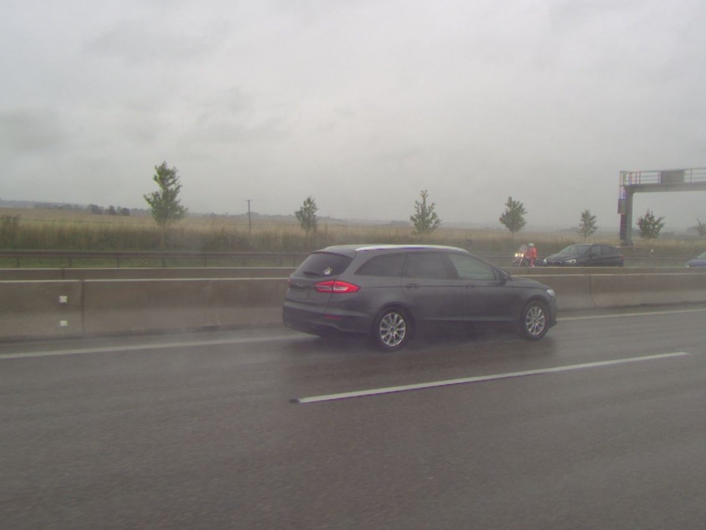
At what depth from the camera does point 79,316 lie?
913 cm

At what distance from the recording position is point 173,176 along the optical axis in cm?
3610

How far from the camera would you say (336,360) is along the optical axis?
7615 millimetres

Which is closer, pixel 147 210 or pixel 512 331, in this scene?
pixel 512 331

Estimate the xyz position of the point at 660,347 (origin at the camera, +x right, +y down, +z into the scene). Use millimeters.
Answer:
(4402, 1126, 8920)

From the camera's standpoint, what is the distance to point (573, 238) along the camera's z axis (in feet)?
162

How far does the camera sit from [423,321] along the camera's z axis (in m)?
8.85

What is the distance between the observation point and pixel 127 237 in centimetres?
2971

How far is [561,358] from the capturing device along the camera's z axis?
26.2ft

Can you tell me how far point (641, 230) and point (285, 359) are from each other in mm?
62796

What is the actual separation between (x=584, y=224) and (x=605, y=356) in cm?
5205

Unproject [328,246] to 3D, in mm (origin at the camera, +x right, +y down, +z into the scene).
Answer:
(-1491, -1040, 35670)

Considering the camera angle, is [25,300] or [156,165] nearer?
[25,300]

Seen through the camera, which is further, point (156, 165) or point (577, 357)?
point (156, 165)

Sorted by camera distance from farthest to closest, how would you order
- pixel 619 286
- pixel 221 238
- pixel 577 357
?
pixel 221 238 → pixel 619 286 → pixel 577 357

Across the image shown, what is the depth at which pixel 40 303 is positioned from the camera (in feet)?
29.2

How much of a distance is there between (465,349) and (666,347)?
309 centimetres

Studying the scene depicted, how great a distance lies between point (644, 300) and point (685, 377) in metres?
10.5

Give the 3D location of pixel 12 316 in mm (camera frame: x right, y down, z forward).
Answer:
(-4930, 710, 8642)

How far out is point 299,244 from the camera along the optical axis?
115 feet

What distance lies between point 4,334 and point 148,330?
119 inches

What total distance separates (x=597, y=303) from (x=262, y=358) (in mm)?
10809

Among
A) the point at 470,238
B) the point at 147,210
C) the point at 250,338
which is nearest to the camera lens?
the point at 250,338
